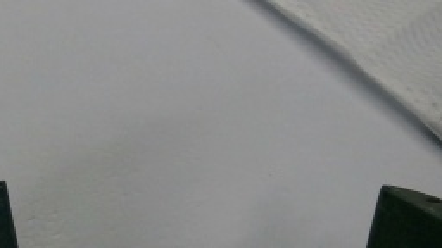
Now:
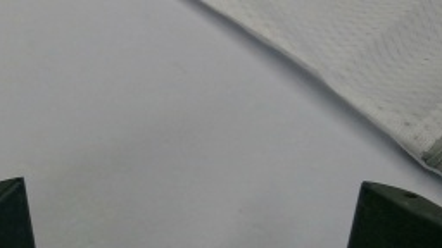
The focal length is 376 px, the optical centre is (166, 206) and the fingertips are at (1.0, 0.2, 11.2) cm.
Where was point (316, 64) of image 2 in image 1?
[347, 45]
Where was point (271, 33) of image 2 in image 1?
[305, 14]
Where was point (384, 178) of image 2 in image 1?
[406, 157]
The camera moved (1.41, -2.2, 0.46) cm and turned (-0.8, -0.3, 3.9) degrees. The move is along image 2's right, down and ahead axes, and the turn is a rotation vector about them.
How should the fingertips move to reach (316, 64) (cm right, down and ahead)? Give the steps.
Same point in image 1: (347, 45)
Lens distortion: small
Without the rotation = (347, 45) rotated by (0.8, 0.3, -3.9) degrees = (339, 26)
Shift in y = 26 - 64 = -38 px
Pixels from centre = 26 - 206 = -180 px
Depth = (focal length * move down - pixels from centre * move ahead) / shift = (376 * (-2.2) - (-180) * 0.46) / (-38) = (-827.2 - (-82.8)) / (-38) = -744.4 / (-38) = 19.6 cm
Right of the camera = (x - centre x) * depth / focal length = (316 - 166) * 19.6 / 376 = 7.8 cm
Down from the camera = (y - centre y) * depth / focal length = (64 - 206) * 19.6 / 376 = -7.4 cm
Offset = (right, down, depth) - fingertips = (7.8, -7.4, 19.6) - (1.0, 0.2, 11.2) = (6.8, -7.6, 8.4) cm
Is that point where the fingertips would close? no
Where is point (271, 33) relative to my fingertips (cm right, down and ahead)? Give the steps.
Same point in image 1: (305, 14)
Lens distortion: small
Without the rotation = (305, 14) rotated by (0.8, 0.3, -3.9) degrees = (295, -2)
Shift in y = -2 - 33 = -35 px
Pixels from centre = -2 - 206 = -208 px
Depth = (focal length * move down - pixels from centre * move ahead) / shift = (376 * (-2.2) - (-208) * 0.46) / (-35) = (-827.2 - (-95.68)) / (-35) = -731.52 / (-35) = 20.9 cm
Right of the camera = (x - centre x) * depth / focal length = (271 - 166) * 20.9 / 376 = 5.8 cm
Down from the camera = (y - centre y) * depth / focal length = (33 - 206) * 20.9 / 376 = -9.6 cm
Offset = (right, down, depth) - fingertips = (5.8, -9.6, 20.9) - (1.0, 0.2, 11.2) = (4.8, -9.8, 9.7) cm
Is that point where the fingertips would close? no
